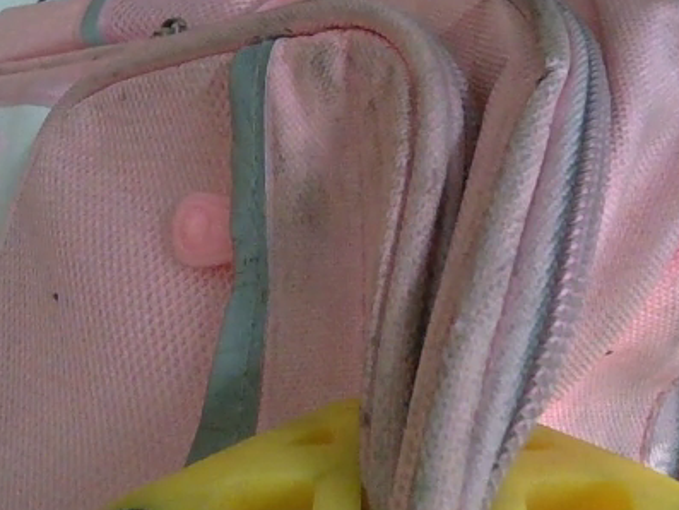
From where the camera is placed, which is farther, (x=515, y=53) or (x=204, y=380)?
(x=204, y=380)

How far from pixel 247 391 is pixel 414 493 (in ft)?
0.230

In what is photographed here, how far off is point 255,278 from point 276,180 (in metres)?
0.019

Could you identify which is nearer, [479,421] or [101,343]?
[479,421]

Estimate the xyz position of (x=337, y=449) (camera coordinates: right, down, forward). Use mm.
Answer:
(0, 22, 80)

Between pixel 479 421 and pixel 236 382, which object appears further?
pixel 236 382

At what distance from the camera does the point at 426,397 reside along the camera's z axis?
7.0cm

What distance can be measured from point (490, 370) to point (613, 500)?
0.062 ft

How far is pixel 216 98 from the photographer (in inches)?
5.47

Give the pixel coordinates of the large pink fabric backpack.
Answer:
(366, 211)

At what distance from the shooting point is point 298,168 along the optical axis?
122 mm

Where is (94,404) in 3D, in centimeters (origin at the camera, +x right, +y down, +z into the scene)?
(-5.2, 3.2, 15.3)

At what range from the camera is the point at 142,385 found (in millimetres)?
146

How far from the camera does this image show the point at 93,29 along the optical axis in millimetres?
293

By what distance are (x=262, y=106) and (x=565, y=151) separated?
0.067 metres

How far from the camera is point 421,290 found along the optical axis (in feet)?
0.255

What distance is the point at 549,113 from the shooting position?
7.5cm

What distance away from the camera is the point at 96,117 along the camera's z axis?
0.532ft
